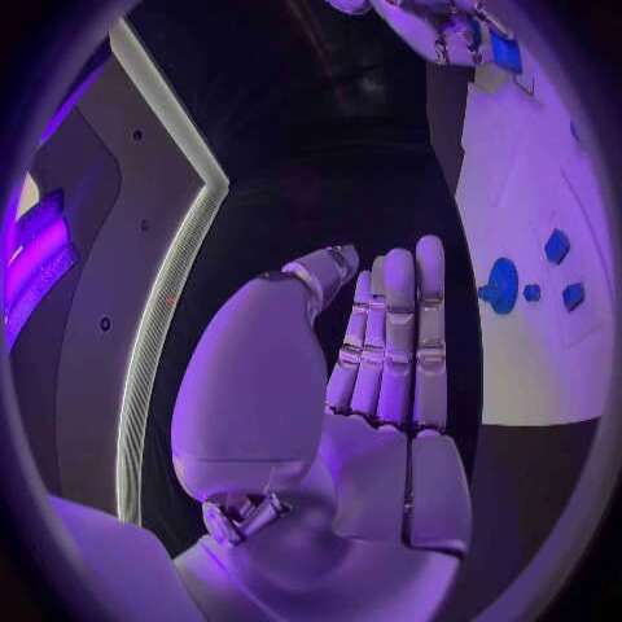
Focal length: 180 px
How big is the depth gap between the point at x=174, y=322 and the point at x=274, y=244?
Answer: around 23.4 cm
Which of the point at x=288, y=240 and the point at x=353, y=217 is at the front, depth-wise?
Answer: the point at x=353, y=217
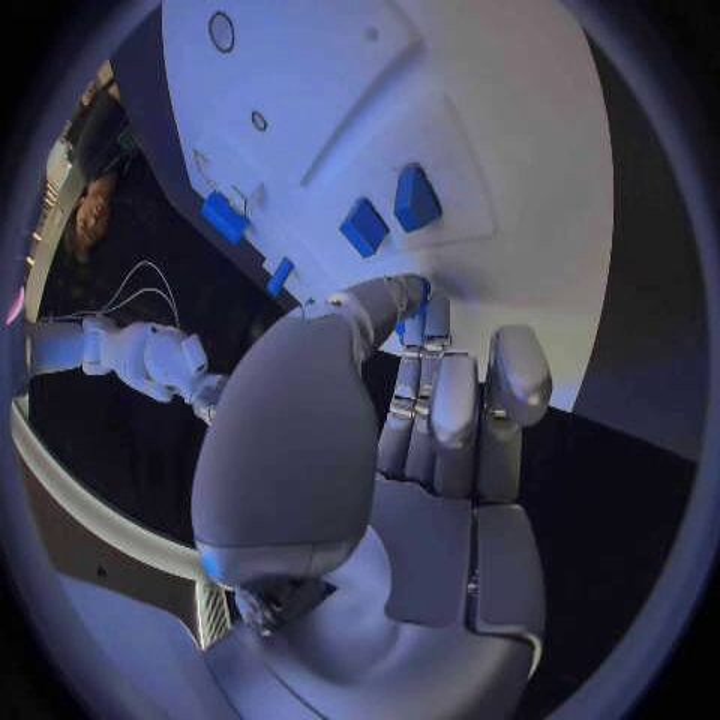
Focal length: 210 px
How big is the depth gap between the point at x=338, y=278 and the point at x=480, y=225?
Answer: around 13.7 cm
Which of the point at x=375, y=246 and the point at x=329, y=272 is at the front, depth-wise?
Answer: the point at x=375, y=246
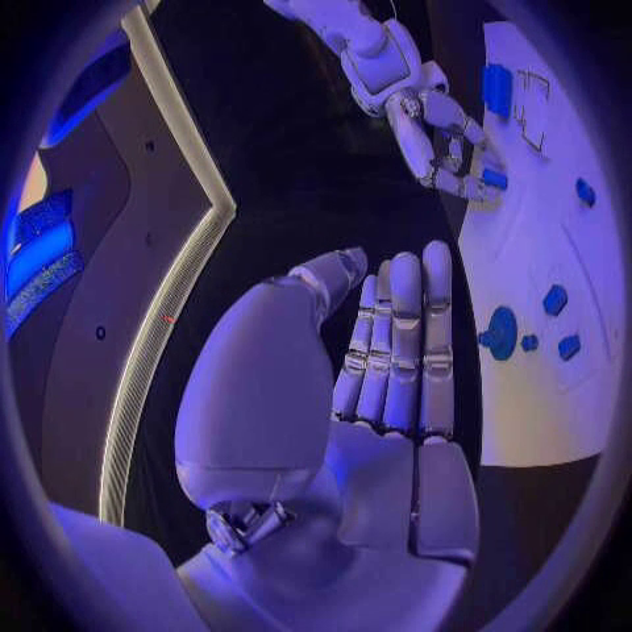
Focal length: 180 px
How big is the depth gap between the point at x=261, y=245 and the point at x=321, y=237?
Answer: around 18.3 cm
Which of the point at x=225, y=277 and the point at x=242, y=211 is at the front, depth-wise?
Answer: the point at x=225, y=277
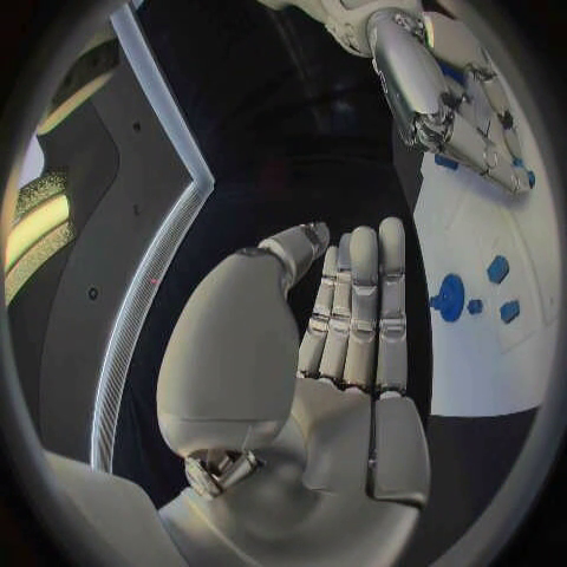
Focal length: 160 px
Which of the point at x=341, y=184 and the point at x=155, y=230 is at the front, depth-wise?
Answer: the point at x=341, y=184
